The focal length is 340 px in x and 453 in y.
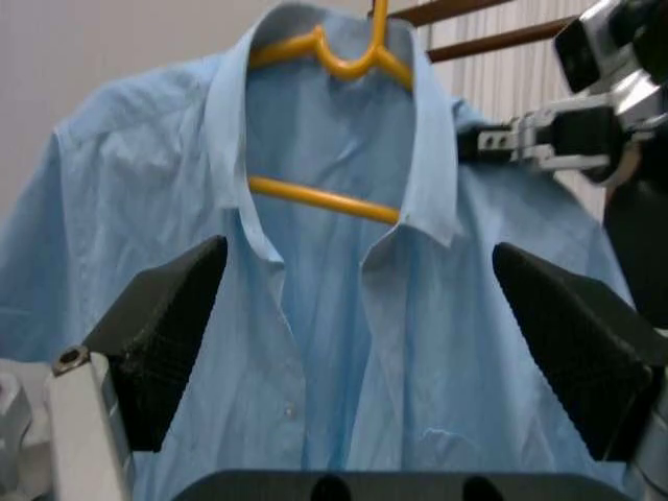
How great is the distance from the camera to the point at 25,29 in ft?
1.537

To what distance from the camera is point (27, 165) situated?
0.471 m

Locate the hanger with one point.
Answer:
(325, 199)

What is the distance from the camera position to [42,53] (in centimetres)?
48.3

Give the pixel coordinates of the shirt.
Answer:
[313, 346]

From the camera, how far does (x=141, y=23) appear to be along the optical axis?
57.4cm

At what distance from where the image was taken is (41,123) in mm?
482

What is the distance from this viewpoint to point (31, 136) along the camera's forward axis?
0.474m
